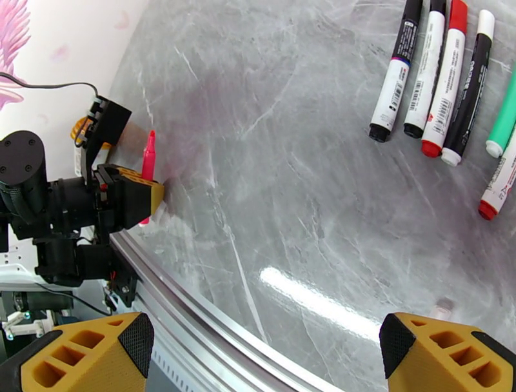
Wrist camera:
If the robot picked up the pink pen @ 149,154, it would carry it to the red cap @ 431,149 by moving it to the right in the frame.
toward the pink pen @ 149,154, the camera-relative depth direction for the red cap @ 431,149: farther
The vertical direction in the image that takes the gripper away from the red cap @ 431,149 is down.
